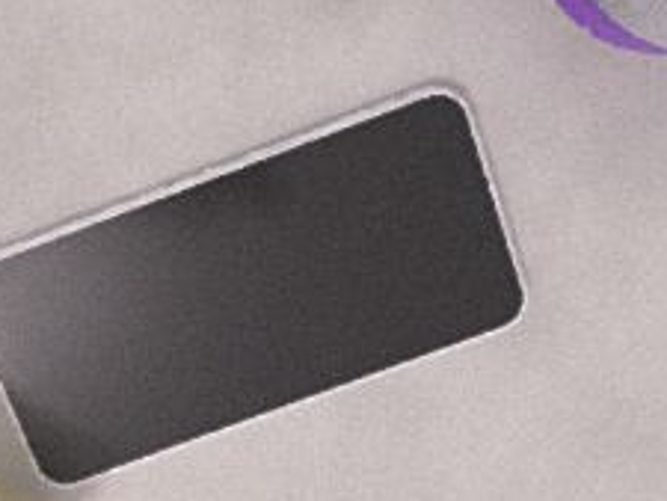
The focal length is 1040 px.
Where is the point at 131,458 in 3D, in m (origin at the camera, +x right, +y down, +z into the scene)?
(-0.062, 0.064, 0.314)

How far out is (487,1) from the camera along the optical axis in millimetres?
313

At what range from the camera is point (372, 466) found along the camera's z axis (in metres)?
0.336

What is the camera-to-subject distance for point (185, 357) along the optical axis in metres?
0.311

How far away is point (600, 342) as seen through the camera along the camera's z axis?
33.9 cm

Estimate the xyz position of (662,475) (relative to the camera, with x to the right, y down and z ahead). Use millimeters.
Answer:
(103, 72, 352)

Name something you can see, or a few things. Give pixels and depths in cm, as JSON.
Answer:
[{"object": "phone", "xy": [247, 289], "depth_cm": 31.0}]

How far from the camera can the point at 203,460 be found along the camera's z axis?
327 mm

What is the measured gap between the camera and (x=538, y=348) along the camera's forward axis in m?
0.337

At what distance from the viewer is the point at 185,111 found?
305mm

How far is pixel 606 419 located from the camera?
0.345 meters
